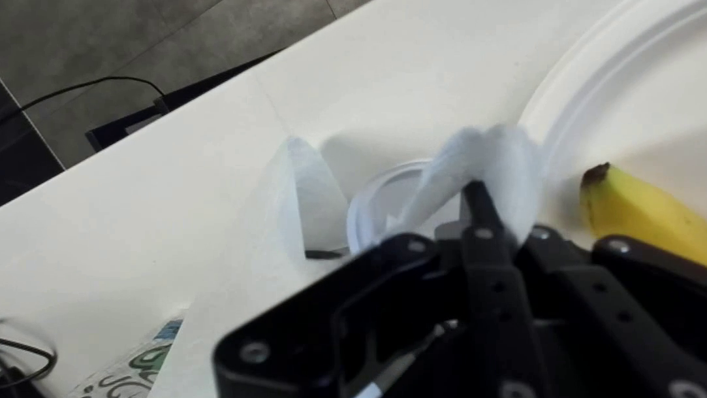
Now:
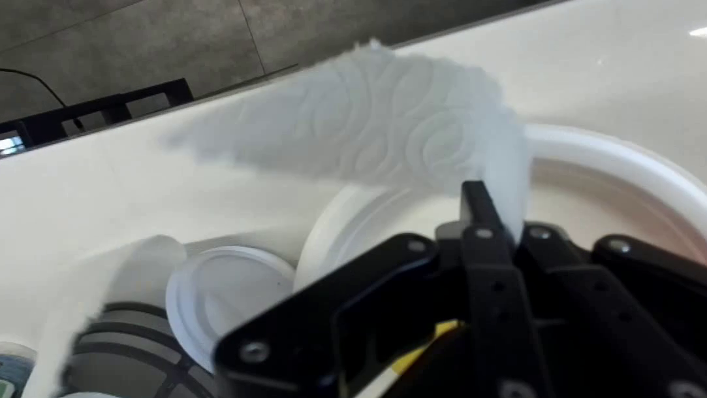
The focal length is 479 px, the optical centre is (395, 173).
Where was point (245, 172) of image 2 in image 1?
[422, 75]
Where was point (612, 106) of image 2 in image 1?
out of view
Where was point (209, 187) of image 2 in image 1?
[381, 103]
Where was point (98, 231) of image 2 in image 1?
[264, 176]
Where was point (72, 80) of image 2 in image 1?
[175, 88]
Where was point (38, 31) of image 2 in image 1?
[139, 48]
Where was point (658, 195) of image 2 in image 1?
out of view
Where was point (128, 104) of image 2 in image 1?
hidden
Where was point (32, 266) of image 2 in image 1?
[203, 226]
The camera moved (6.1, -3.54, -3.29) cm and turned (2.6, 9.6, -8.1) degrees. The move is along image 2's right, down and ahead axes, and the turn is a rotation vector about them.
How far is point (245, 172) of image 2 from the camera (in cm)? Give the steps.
In image 1: (422, 75)
Lens distortion: small
Without the rotation = (422, 75) rotated by (-2.6, -9.6, 8.1) degrees = (354, 96)
Shift in x = 354 - 245 = 109 px
Pixels from centre = 354 - 395 = -41 px
Depth = (focal length * move right - pixels from centre * move ahead) / shift = (479 * 6.1 - (-41) * (-3.29)) / 109 = (2921.9 - 134.89) / 109 = 2787.01 / 109 = 25.6 cm
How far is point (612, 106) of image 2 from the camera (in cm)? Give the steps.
In image 1: out of view, so can't triangulate
Estimated depth: about 20.5 cm
